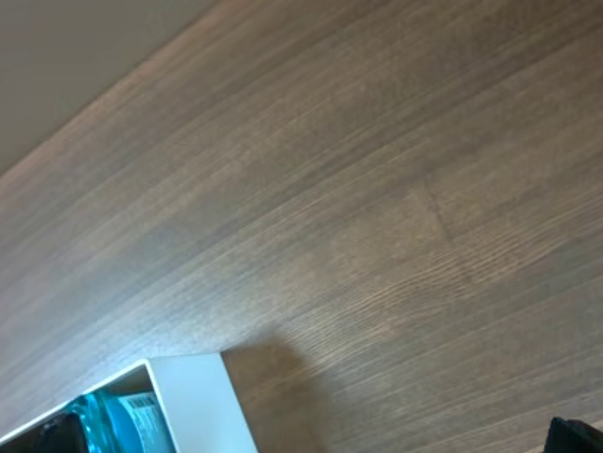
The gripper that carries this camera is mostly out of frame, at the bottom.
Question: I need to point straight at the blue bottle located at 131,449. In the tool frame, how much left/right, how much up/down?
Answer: 142 mm left, 191 mm down.

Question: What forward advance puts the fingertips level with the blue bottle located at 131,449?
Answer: About 181 mm.

